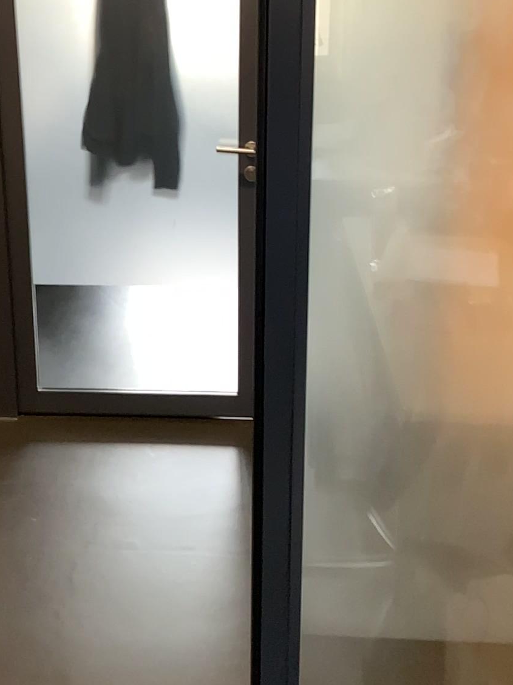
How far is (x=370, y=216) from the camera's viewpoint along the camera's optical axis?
1467 millimetres

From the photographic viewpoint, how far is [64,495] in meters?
3.11

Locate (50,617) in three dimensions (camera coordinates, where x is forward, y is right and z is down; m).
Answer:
(2.54, -0.53, 0.70)

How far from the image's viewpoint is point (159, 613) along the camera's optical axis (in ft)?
8.46

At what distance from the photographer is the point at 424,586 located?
5.51 ft

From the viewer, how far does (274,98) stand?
1.34 metres

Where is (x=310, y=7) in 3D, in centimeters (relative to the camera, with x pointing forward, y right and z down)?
(133, 8, -47)

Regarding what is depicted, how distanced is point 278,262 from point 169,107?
1973 millimetres

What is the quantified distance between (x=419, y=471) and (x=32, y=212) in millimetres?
2146

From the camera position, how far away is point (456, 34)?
4.44 feet

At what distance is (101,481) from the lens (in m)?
3.20

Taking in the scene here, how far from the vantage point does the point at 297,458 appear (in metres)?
1.60

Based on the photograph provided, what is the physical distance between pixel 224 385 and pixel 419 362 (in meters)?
1.60

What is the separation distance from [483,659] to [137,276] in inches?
71.6

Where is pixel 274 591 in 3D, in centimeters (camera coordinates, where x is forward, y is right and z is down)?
(166, 3, 41)

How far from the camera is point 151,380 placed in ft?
12.5
